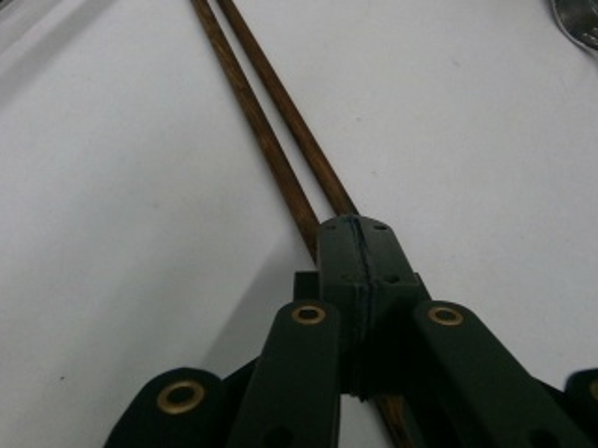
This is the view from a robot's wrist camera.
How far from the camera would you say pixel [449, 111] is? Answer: approx. 145 millimeters
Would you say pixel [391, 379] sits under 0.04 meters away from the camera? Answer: no
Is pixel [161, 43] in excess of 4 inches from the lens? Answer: yes
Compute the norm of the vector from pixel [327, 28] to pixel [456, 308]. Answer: approx. 124 millimeters
